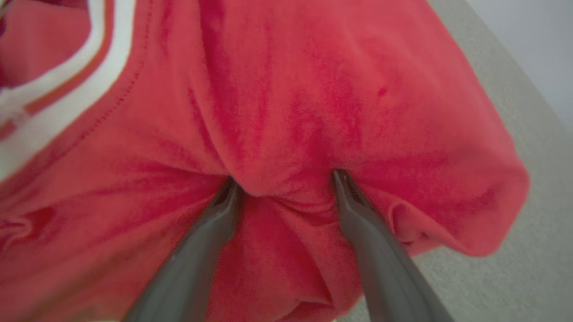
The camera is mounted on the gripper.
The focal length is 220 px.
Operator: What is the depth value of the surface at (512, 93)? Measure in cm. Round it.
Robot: 15 cm.
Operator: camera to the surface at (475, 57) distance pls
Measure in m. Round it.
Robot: 0.15 m.
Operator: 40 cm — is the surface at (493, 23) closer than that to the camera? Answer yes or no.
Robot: Yes.
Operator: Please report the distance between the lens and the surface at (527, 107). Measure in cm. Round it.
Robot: 16 cm.
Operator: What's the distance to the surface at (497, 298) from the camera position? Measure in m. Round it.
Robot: 0.12 m.
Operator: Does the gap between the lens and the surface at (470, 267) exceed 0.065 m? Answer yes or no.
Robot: Yes.
